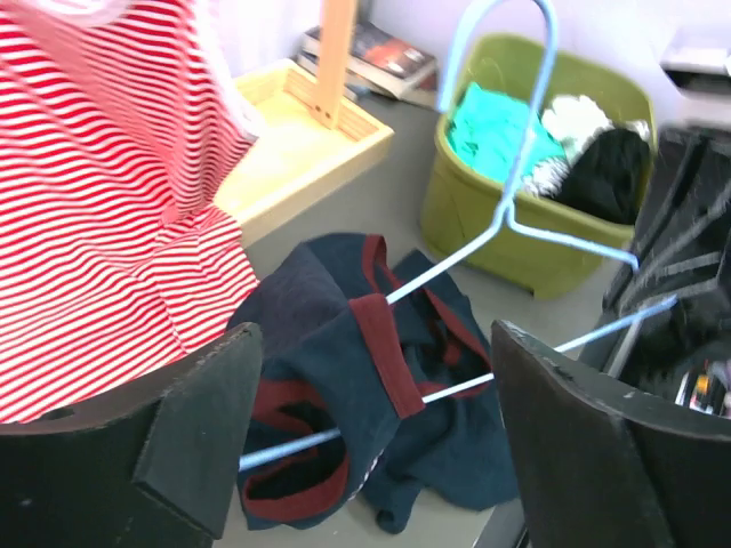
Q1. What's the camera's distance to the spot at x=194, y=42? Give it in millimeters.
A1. It's 299 millimeters away.

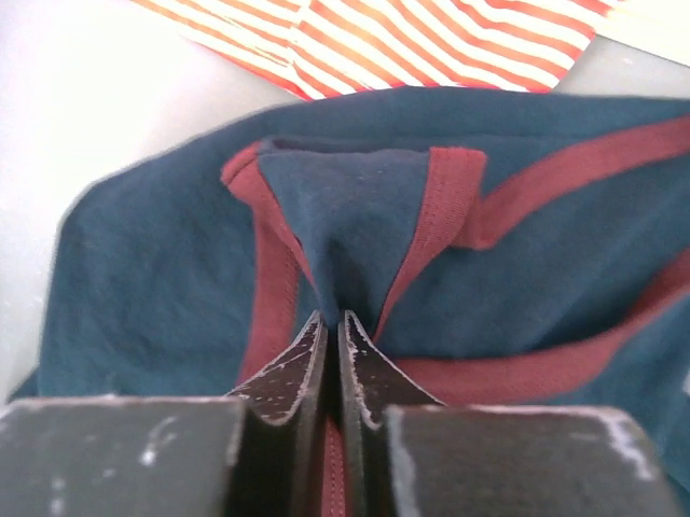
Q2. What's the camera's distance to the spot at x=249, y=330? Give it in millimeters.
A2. It's 157 millimeters away.

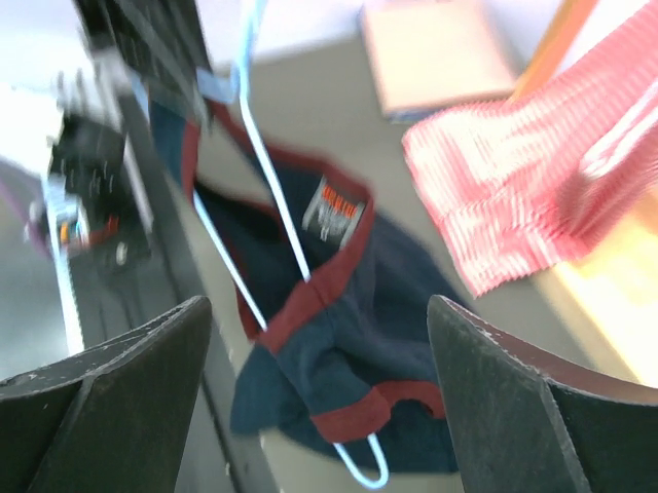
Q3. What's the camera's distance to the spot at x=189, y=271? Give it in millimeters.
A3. It's 528 millimeters away.

